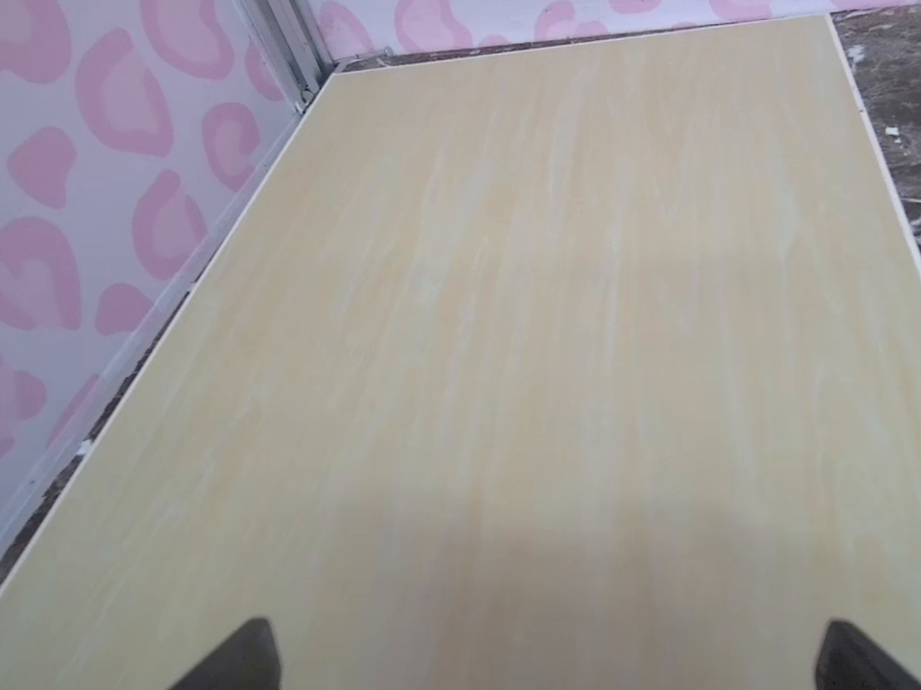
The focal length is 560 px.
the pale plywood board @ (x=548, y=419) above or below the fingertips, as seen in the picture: Above.
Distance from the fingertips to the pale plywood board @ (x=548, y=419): 4 inches.
